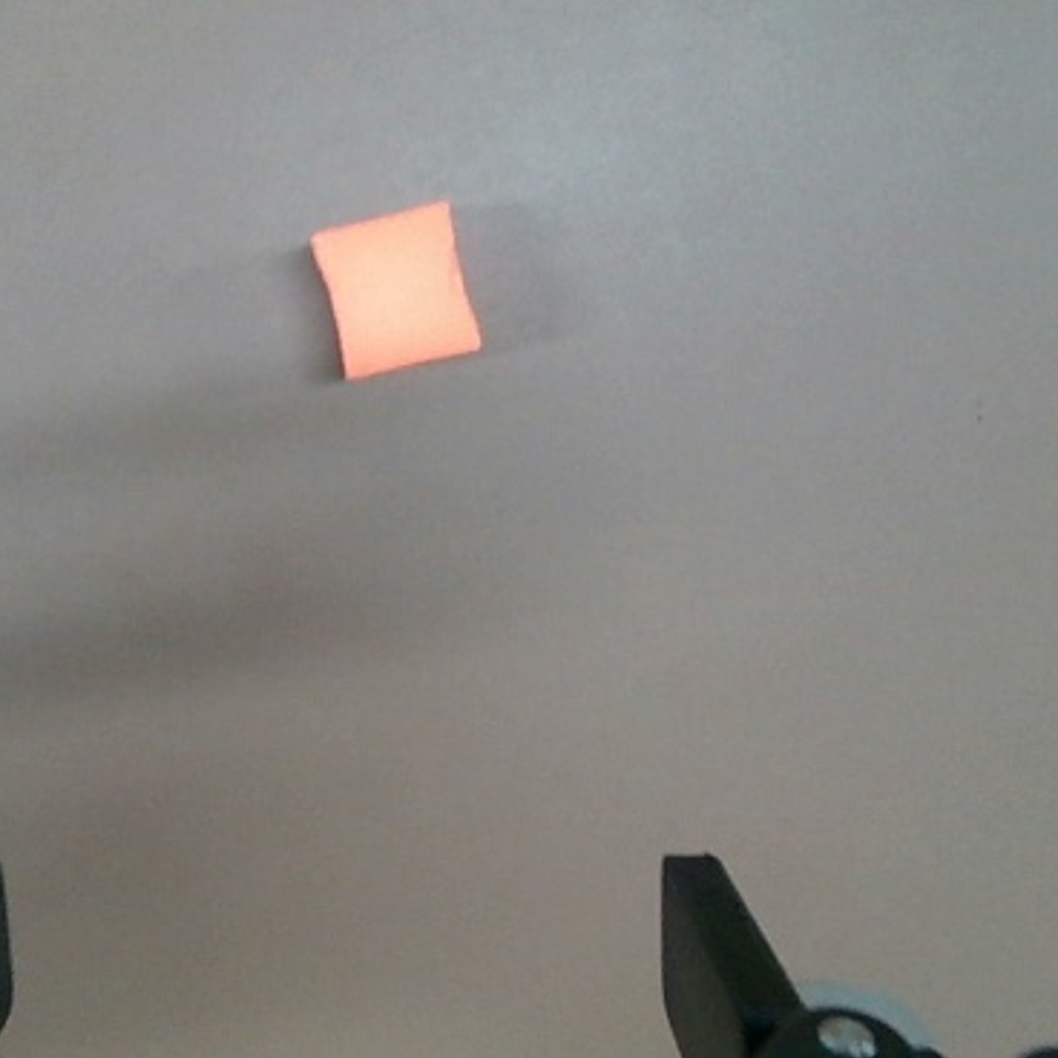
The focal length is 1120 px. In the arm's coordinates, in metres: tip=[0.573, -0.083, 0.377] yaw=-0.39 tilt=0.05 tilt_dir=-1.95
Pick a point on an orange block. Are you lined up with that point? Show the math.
Orange block: at (386, 265)
Where the gripper would land: (379, 461)
Error right in the picture ≈ 0.006 m
Error up in the picture ≈ 0.093 m
Picture right, in the arm's axes = (cos(yaw), sin(yaw)) = (cos(-0.39), sin(-0.39)) = (0.925, -0.380)
Picture up, in the arm's axes = (-sin(yaw), cos(yaw)) = (0.380, 0.925)
Move = error right * picture right + error up * picture up = 0.006 * (0.925, -0.380) + 0.093 * (0.380, 0.925) = (0.041, 0.084) m
Goal = tip + move = (0.573, -0.083) + (0.041, 0.084) = (0.614, 0.001) m
Distance to move = sqrt(0.041^2 + 0.084^2) = 0.093 m
Lined up (within 0.02 m)? 0.093 >= 0.02, so no
